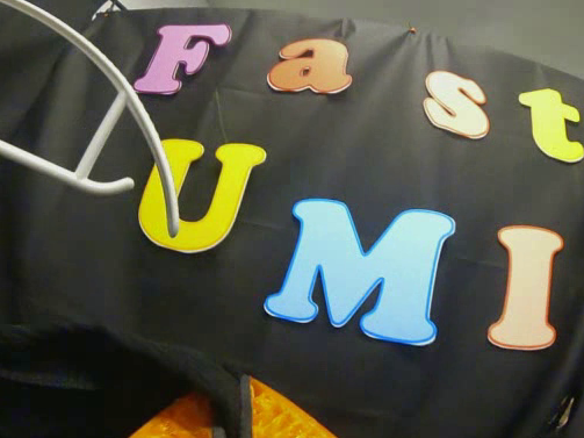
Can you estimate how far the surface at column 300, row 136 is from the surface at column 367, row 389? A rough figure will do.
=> 65cm.
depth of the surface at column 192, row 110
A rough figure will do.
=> 96cm.
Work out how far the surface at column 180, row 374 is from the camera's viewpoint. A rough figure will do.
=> 12cm.
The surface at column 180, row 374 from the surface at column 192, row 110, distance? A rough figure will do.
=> 96cm.
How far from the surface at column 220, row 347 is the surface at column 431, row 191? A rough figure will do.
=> 58cm.
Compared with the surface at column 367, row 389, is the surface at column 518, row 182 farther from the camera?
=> Yes.
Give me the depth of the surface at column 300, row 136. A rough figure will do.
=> 88cm.
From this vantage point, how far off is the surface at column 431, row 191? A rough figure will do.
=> 78cm.
